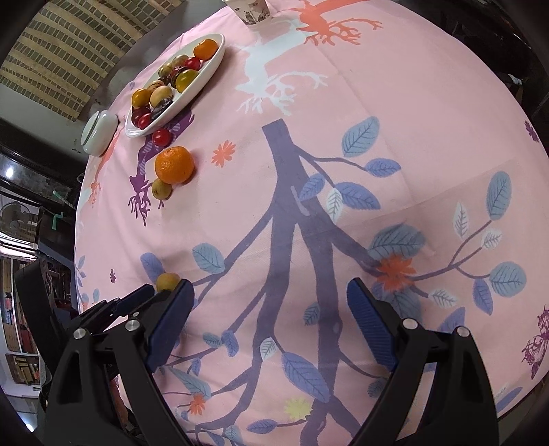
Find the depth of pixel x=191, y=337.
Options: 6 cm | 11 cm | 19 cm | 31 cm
19 cm
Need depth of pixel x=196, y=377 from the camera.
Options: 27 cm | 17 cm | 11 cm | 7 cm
17 cm
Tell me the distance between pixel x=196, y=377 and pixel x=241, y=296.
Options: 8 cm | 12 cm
12 cm
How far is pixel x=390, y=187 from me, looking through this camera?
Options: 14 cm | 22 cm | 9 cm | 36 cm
14 cm
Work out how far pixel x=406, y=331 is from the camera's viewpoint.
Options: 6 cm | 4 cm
6 cm
